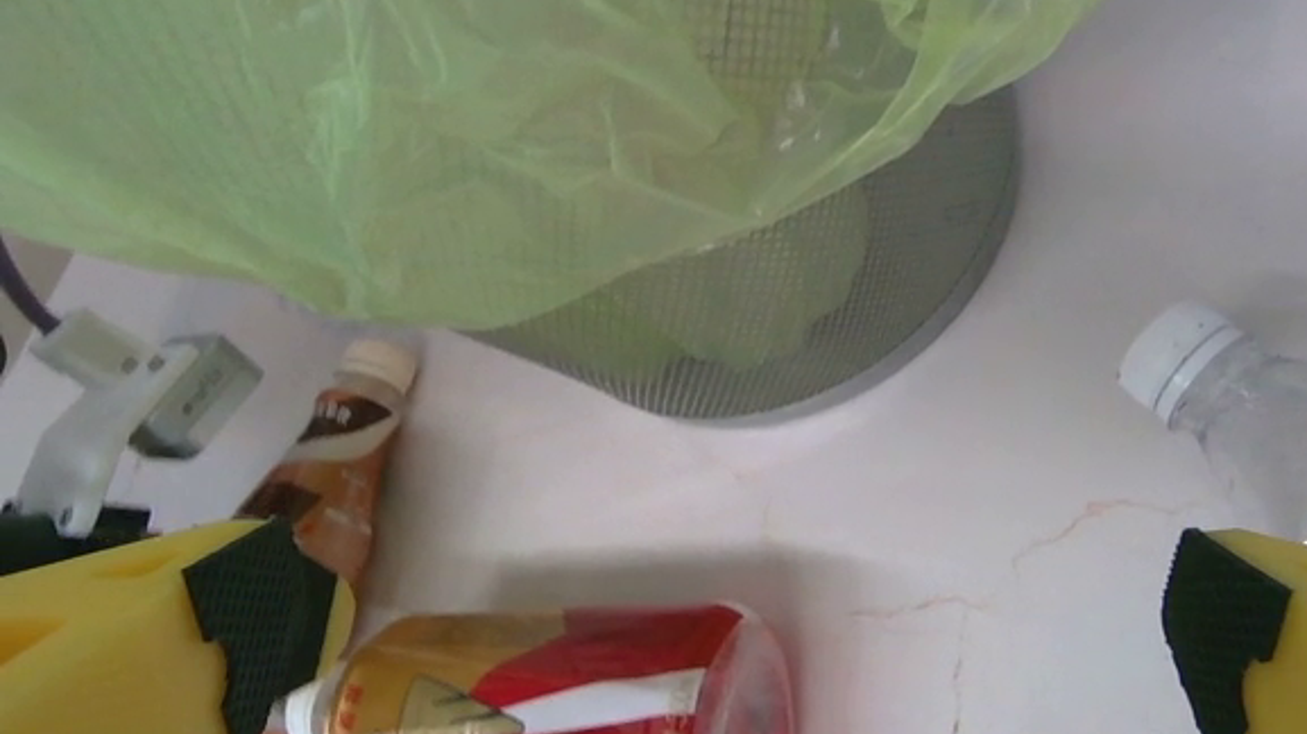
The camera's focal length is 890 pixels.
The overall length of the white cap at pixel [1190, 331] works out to 30 mm.
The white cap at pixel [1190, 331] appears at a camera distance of 232 mm.
